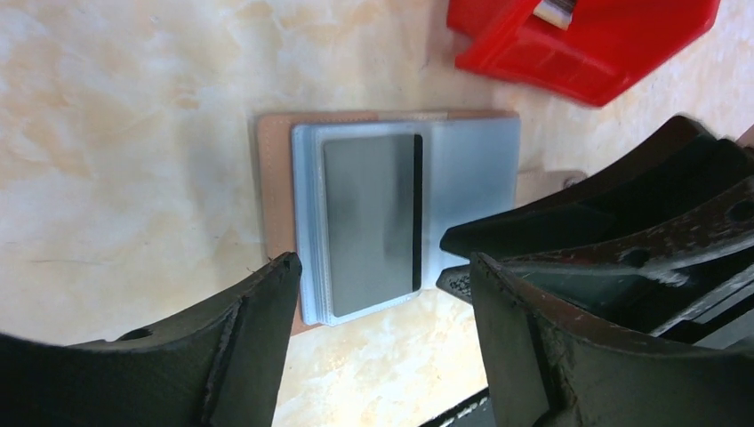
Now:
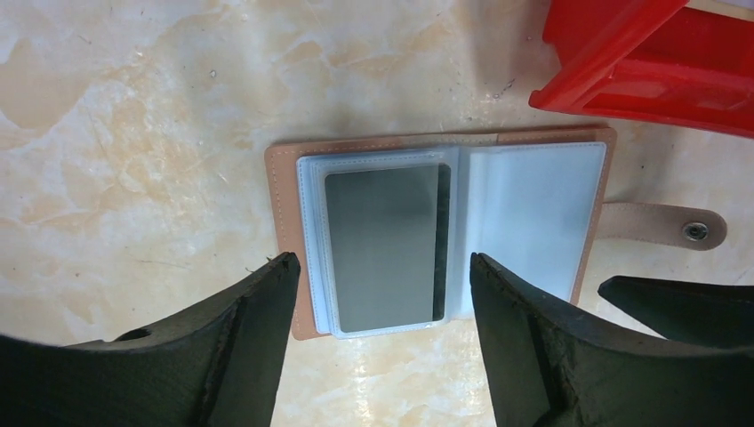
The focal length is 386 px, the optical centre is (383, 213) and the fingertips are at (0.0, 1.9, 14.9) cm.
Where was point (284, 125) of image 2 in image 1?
[235, 85]
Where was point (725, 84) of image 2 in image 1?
[572, 53]
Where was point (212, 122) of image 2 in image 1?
[150, 75]
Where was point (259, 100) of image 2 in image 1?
[207, 55]
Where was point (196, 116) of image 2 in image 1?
[132, 66]
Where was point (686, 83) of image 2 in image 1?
[552, 51]
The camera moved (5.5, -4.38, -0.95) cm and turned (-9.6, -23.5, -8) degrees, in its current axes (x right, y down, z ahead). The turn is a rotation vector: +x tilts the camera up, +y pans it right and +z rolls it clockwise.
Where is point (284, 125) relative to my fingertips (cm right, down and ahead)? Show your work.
Same point in image 1: (235, 85)
Lens distortion: small
Without the rotation = (235, 85) rotated by (9.6, 23.5, 8) degrees = (419, 9)
Shift in x = 419 - 284 = 135 px
Pixels from centre = 419 - 383 = 36 px
Depth = (focal length × move right - pixels from centre × move ahead) / shift = (386 × 5.5 - 36 × (-0.95)) / 135 = (2123 - (-34.2)) / 135 = 2157.2 / 135 = 16.0 cm
Right of the camera = (x - centre x) × depth / focal length = (284 - 383) × 16.0 / 386 = -4.1 cm
Down from the camera = (y - centre y) × depth / focal length = (125 - 213) × 16.0 / 386 = -3.6 cm
From the fingertips = (right, down, depth) - fingertips = (-4.1, -3.6, 16.0) - (0.0, 1.9, 14.9) = (-4.1, -5.5, 1.1) cm
Would closing now pinch that exact spot? no
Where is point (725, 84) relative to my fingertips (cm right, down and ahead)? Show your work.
Same point in image 1: (572, 53)
Lens distortion: small
Without the rotation = (572, 53) rotated by (9.6, 23.5, 8) degrees = (924, -63)
Shift in x = 924 - 725 = 199 px
Pixels from centre = 924 - 383 = 541 px
Depth = (focal length × move right - pixels from centre × move ahead) / shift = (386 × 5.5 - 541 × (-0.95)) / 199 = (2123 - (-513.95)) / 199 = 2636.95 / 199 = 13.3 cm
Right of the camera ≈ 12.0 cm
Down from the camera ≈ -4.5 cm
From the fingertips = (right, down, depth) - fingertips = (12.0, -4.5, 13.3) - (0.0, 1.9, 14.9) = (12.0, -6.4, -1.6) cm
Would closing now pinch that exact spot? no
